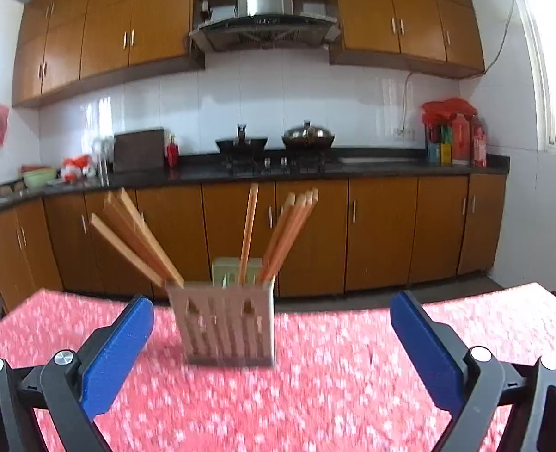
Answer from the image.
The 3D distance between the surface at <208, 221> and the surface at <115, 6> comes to 1.625 m.
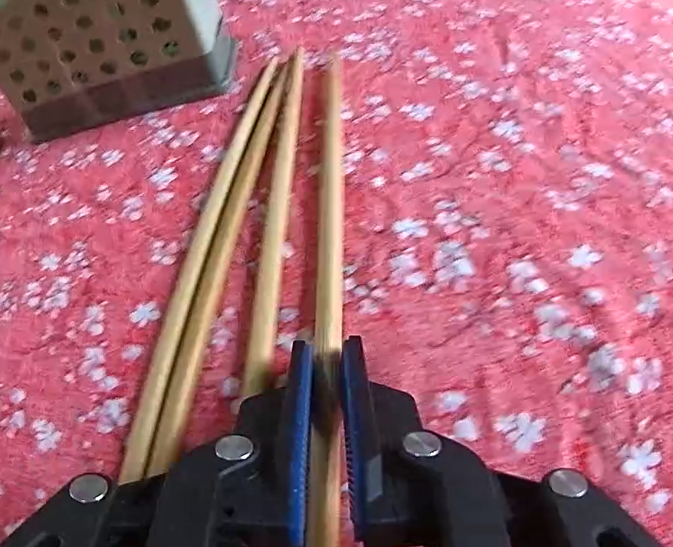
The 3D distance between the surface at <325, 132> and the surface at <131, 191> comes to 0.088 m.
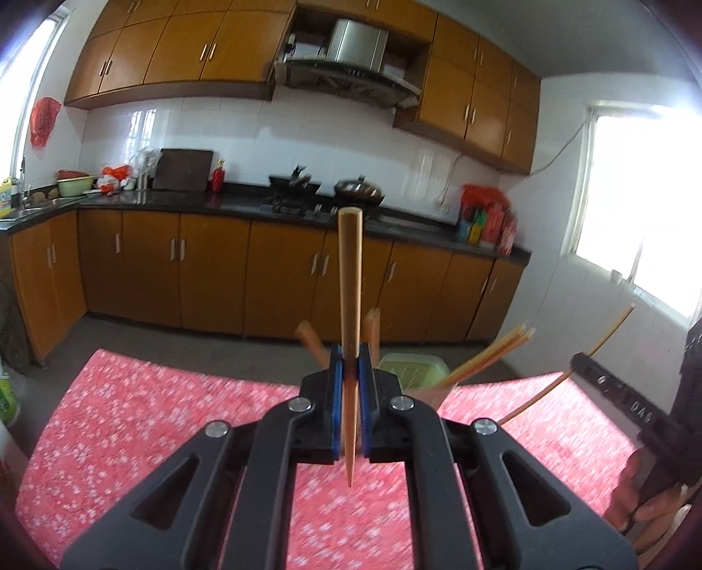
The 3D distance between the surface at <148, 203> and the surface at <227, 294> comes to 0.671 m.
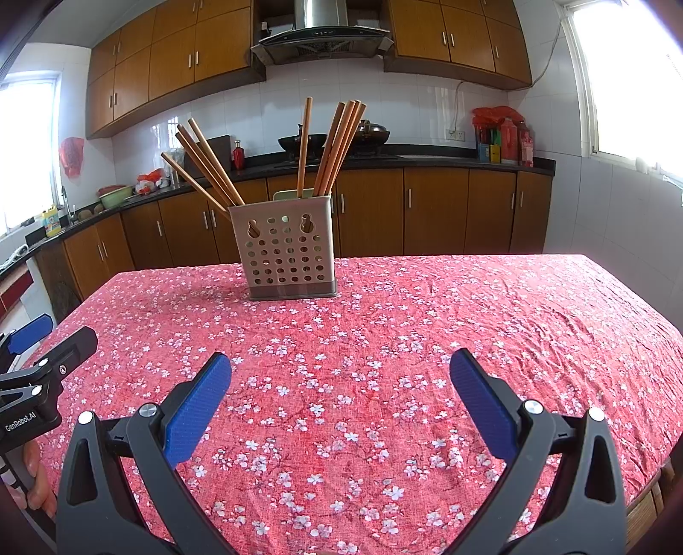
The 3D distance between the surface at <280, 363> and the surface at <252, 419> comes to 0.073 m.
